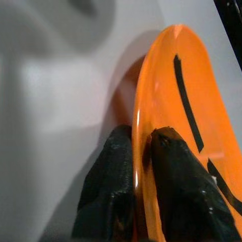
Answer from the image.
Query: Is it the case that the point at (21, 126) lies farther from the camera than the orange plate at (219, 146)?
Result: no
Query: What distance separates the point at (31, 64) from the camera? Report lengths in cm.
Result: Depth: 8.1 cm.
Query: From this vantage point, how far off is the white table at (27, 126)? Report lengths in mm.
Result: It's about 75 mm away.
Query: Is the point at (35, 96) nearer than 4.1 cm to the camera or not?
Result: no
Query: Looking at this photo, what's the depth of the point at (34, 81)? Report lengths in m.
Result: Its depth is about 0.080 m.
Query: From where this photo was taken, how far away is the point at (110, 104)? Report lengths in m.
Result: Depth: 0.108 m.
